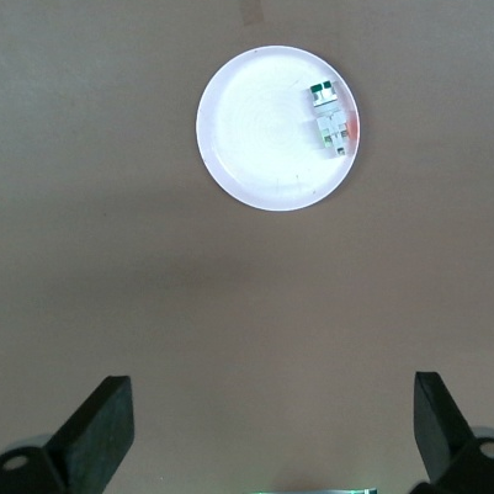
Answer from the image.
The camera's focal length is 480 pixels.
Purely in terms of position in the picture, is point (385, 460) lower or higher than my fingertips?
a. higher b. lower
b.

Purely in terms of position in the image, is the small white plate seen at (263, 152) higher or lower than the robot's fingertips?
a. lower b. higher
b.

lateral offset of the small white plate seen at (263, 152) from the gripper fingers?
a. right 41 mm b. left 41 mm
b.

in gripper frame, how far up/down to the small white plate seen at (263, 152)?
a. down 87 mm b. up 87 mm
b.

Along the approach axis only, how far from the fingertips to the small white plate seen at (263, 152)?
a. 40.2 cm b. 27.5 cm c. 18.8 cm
a.

